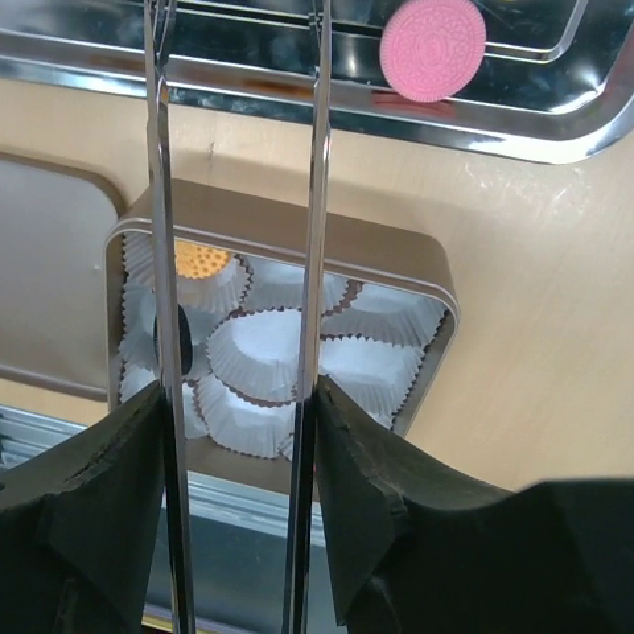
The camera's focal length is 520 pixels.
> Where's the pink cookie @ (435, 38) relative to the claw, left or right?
To reach the pink cookie @ (435, 38), the hand has to go right.
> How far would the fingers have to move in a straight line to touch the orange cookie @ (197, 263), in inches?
The separation between the fingertips and the orange cookie @ (197, 263) measures 6.9 in.
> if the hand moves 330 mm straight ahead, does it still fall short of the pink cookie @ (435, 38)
no
